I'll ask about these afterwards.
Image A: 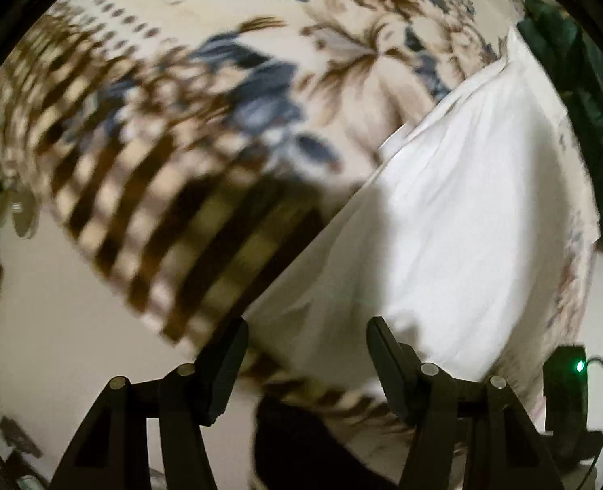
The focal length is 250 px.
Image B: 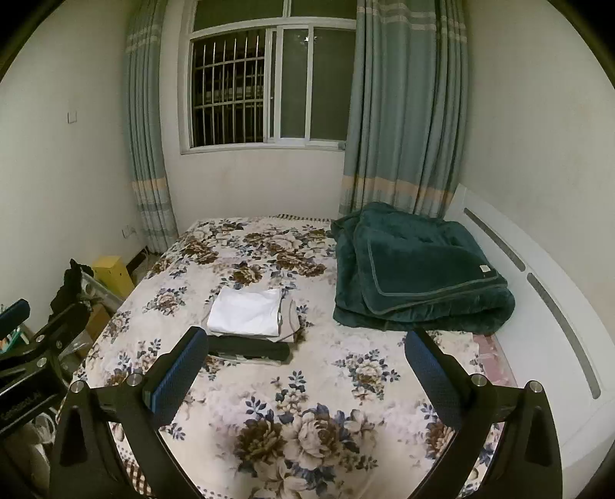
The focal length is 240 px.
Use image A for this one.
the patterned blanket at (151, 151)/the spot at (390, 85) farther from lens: The spot at (390, 85).
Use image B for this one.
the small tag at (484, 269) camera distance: 87 cm.
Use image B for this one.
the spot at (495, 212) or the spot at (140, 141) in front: The spot at (495, 212).
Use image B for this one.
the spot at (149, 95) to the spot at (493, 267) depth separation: 28 cm.
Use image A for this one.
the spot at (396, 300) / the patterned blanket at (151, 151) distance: 17 cm.
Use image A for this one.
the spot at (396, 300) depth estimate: 14 cm.
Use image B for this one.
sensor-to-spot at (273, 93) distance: 156 cm.
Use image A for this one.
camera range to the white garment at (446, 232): 15 cm.
